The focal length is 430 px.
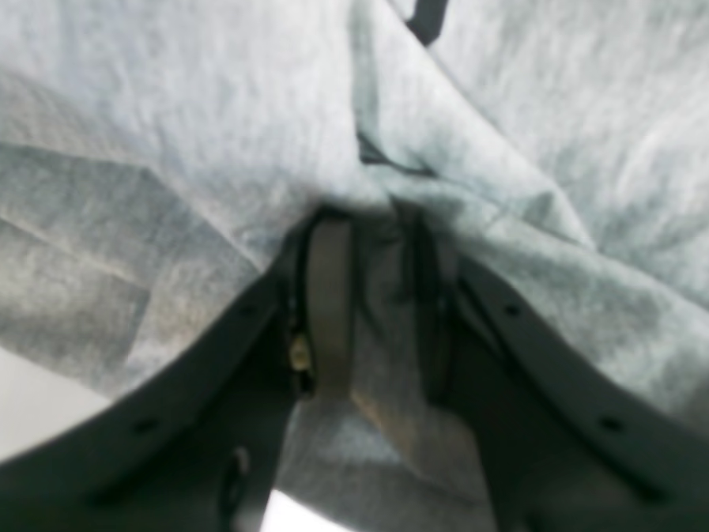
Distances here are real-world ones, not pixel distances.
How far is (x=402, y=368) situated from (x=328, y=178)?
50mm

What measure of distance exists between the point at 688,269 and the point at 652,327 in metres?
0.016

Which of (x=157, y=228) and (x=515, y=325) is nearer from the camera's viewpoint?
(x=515, y=325)

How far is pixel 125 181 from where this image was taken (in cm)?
12.6

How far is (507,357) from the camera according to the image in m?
0.069

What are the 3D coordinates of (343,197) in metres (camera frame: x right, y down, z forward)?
(-0.002, -0.017, 0.105)

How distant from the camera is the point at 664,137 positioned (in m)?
0.098

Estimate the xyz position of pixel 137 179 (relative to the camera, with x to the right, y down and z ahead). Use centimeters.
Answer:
(-6.1, -2.4, 12.6)

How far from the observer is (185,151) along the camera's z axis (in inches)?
4.05

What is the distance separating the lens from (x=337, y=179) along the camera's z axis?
10.3cm

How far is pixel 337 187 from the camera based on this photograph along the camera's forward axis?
0.104 meters

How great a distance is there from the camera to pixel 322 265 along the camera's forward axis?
0.093m

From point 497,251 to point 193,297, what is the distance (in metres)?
0.082

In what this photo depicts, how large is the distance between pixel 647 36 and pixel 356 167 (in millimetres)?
75

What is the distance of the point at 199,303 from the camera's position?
0.122 m

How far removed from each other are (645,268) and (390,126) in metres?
0.071

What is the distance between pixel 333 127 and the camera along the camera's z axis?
0.098 m

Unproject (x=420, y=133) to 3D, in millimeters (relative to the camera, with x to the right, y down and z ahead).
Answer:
(16, -31, 102)

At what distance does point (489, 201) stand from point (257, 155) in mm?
56

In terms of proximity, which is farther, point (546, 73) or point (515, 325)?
point (546, 73)
